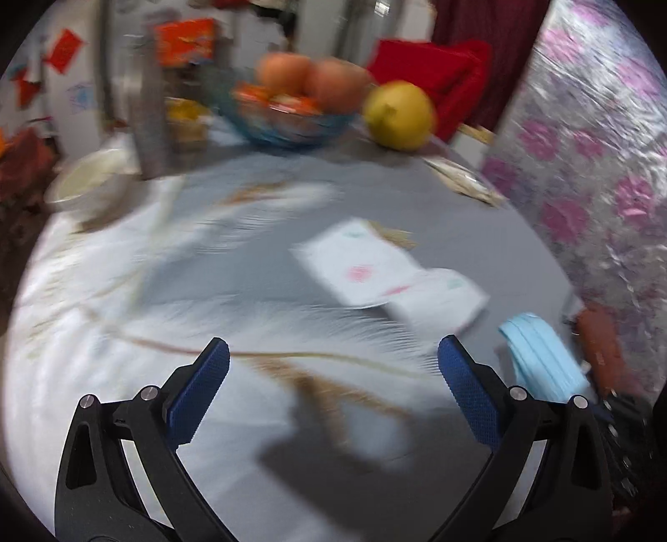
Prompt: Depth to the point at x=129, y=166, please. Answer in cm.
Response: Its depth is about 24.4 cm.

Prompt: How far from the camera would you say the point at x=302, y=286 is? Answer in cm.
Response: I'd say 20.4 cm.

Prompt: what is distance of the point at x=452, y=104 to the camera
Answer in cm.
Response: It's roughly 61.3 cm from the lens.

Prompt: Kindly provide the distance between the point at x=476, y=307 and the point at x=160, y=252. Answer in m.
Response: Looks like 0.289 m.

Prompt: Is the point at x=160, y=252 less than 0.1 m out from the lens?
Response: No.

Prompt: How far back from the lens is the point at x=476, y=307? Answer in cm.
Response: About 20.0 cm from the camera.

